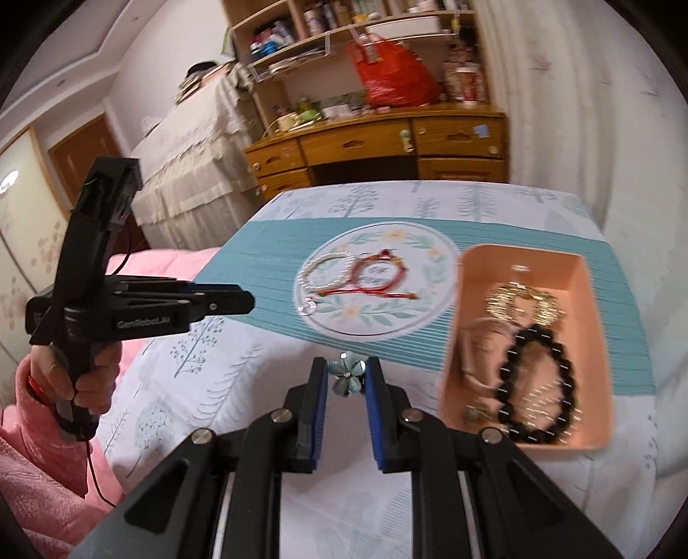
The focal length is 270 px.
Question: Relative to the camera, is the point at <257, 103> nearer than the point at <190, 307>?
(A) No (B) Yes
Answer: A

Question: Please tell me the depth of the point at <307, 98> as seen from the camera.
(A) 1.222 m (B) 2.244 m
Answer: A

Question: Who's farther from the camera here, the point at <247, 342> or the point at <397, 362>?
(A) the point at <247, 342> (B) the point at <397, 362>
Answer: A

Question: How far into the scene is the point at <305, 137>, counting from the camera?
(A) 1.380 m (B) 0.967 m
Answer: B

Question: The point at <397, 362> is how far from the point at <190, 307>?
(A) 0.666 m (B) 0.165 m (C) 0.332 m
Answer: B

Question: I want to know how far the point at <360, 139> is from the camera.
(A) 0.451 m (B) 0.896 m
Answer: B

